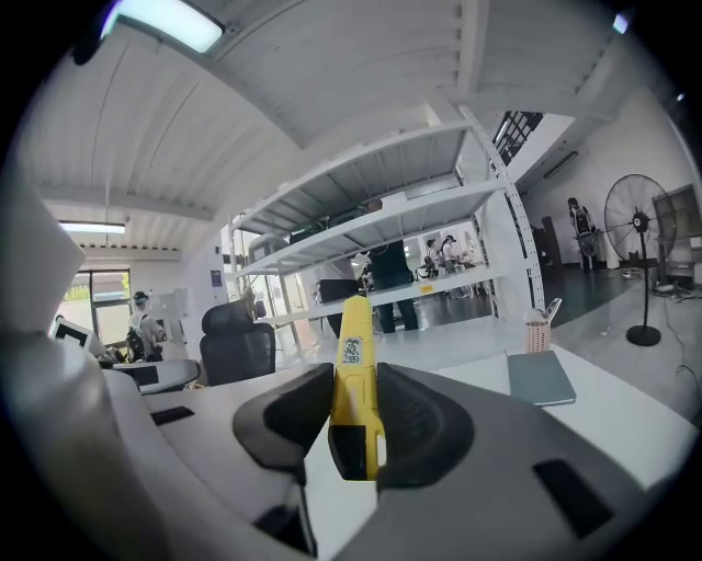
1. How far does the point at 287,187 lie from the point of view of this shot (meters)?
I'd estimate 1.07 meters.
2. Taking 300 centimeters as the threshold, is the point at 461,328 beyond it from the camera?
No
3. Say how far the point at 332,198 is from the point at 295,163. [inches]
40 inches or so.
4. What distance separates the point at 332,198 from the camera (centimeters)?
It's 137 centimeters away.
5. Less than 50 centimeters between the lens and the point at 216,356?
No
